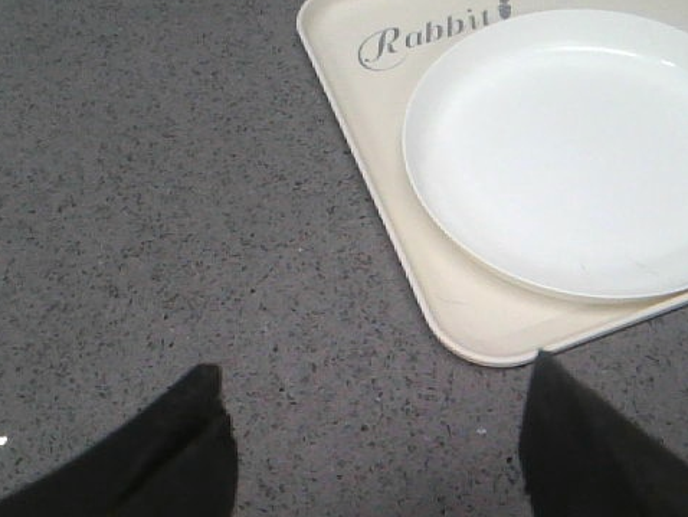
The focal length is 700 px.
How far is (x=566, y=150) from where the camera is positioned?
358mm

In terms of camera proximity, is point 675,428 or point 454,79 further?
point 454,79

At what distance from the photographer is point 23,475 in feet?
0.984

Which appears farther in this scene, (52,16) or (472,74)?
(52,16)

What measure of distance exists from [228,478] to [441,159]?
0.274 metres

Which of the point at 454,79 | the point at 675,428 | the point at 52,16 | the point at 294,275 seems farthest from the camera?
the point at 52,16

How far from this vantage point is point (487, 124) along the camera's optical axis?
1.224 feet

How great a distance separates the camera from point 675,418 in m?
0.281

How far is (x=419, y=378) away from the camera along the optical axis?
0.303m

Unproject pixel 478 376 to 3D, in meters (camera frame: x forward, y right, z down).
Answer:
(0.301, 0.058, 0.051)

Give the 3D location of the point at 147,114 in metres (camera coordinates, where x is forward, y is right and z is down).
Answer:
(0.405, -0.110, -0.081)

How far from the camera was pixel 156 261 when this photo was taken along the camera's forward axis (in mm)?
350

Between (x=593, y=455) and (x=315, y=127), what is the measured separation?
316 millimetres

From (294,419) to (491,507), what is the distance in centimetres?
8.7

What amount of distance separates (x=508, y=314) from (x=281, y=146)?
0.154m

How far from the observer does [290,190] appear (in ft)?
1.200

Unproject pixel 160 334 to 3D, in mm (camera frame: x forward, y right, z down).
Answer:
(328, -83, 35)

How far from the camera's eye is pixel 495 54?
38.8cm

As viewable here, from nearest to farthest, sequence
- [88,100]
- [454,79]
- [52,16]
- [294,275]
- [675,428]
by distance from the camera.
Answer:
[675,428] → [294,275] → [454,79] → [88,100] → [52,16]

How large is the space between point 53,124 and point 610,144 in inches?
11.96

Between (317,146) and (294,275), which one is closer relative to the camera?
(294,275)

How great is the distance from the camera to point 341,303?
327 millimetres

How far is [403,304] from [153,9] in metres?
0.267
